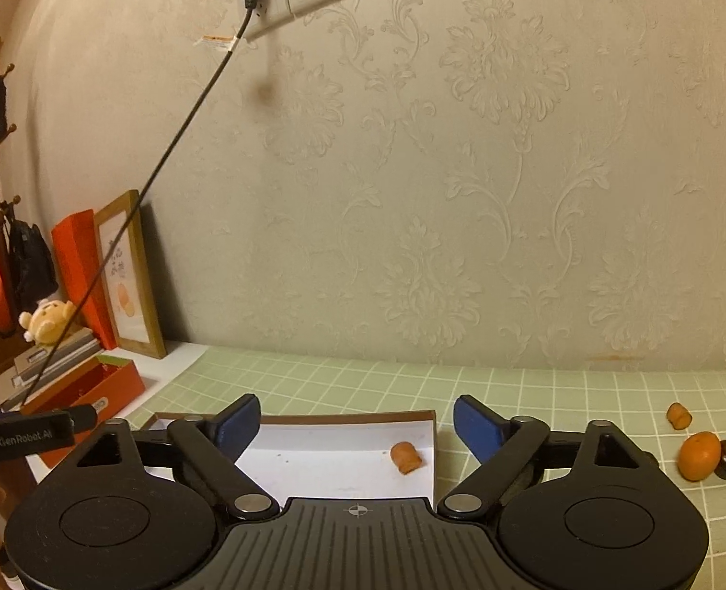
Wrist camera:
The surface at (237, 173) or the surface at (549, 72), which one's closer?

the surface at (549, 72)

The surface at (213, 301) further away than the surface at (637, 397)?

yes

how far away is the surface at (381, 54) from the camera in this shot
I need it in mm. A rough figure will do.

around 341 millimeters

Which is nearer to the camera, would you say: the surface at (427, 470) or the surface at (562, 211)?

the surface at (427, 470)

